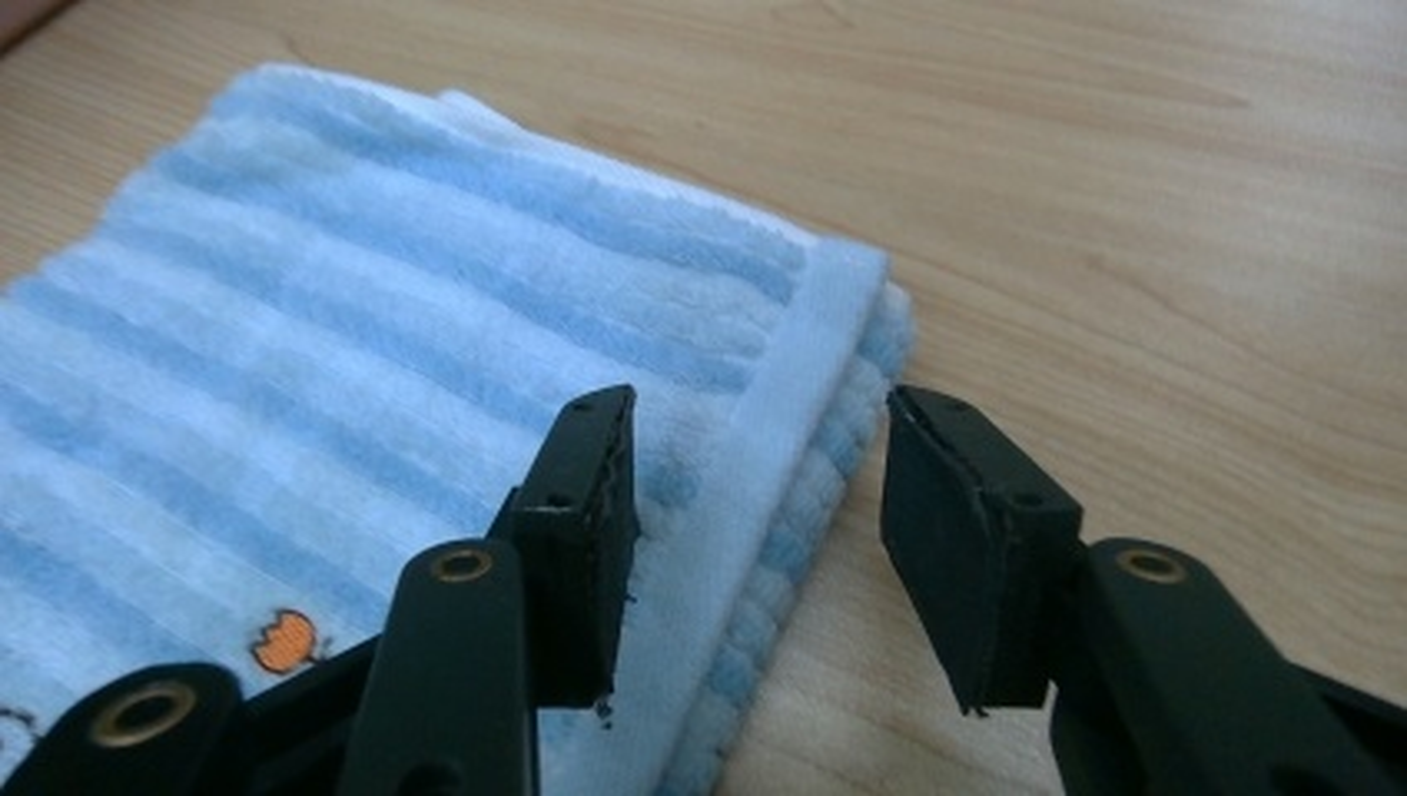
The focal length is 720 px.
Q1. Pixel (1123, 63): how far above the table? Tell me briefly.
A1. Measured up from the table, pixel (1123, 63) is at 0.0 cm.

